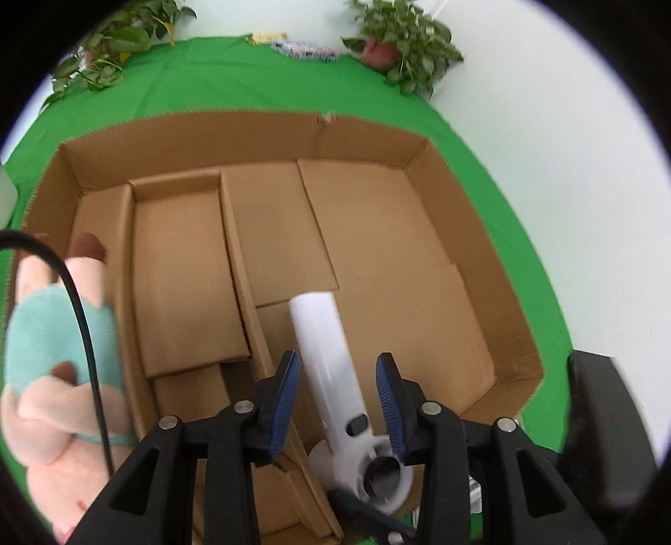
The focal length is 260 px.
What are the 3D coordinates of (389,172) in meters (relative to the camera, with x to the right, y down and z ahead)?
(0.075, -0.170, 0.340)

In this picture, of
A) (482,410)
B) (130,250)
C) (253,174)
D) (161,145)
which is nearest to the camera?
(130,250)

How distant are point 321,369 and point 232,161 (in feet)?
0.787

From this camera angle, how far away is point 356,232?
27.3cm

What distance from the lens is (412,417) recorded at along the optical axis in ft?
0.243

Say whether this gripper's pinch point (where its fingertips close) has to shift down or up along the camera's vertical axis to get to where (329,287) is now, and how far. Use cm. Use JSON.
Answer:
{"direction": "up", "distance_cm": 3.8}

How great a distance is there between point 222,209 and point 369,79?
2.450 ft

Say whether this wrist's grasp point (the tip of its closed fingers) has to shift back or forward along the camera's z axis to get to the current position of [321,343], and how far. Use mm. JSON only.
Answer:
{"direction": "forward", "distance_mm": 23}

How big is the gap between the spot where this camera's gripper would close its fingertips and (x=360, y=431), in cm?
4.9

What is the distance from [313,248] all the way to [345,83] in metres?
0.544

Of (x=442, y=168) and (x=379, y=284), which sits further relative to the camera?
(x=442, y=168)

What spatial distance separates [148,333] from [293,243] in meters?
0.154

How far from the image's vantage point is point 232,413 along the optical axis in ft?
0.229

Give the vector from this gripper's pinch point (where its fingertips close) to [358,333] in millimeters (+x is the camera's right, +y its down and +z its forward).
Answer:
(19, 4, 98)

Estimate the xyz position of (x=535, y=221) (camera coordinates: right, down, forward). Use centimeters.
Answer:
(52.6, -18.5, 51.9)

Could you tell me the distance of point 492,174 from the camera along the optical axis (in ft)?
1.965

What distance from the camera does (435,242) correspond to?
0.320 meters

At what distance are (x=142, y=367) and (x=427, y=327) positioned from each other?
257 mm

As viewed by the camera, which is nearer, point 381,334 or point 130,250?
point 130,250

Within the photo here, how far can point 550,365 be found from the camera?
362 mm

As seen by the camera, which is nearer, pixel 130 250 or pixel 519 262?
pixel 130 250

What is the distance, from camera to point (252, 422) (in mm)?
70

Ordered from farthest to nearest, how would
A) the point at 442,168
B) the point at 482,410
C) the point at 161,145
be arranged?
the point at 442,168 → the point at 482,410 → the point at 161,145

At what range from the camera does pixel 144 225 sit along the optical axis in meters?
0.142

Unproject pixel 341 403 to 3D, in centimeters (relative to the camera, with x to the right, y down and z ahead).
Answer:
(0.2, 6.5, 14.0)

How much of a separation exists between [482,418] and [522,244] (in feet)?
1.574

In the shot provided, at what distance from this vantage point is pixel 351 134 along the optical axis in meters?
0.272
